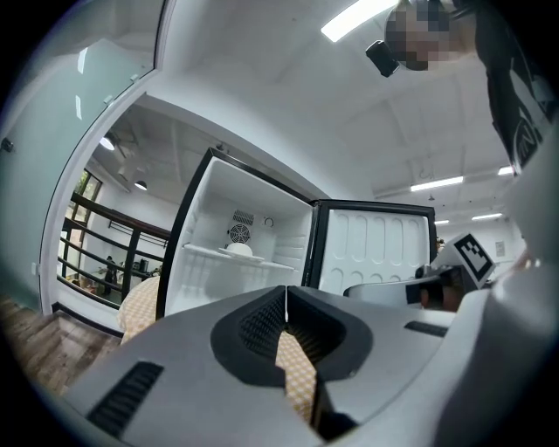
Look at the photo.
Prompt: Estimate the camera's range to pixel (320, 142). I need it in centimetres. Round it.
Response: 225

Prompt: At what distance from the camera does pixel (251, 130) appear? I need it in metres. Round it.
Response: 1.37

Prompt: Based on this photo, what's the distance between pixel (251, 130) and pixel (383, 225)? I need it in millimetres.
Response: 1662

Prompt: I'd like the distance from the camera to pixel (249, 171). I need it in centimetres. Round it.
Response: 36

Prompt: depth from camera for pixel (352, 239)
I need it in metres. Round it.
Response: 0.39

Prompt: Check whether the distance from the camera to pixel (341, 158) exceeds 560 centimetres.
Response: nope

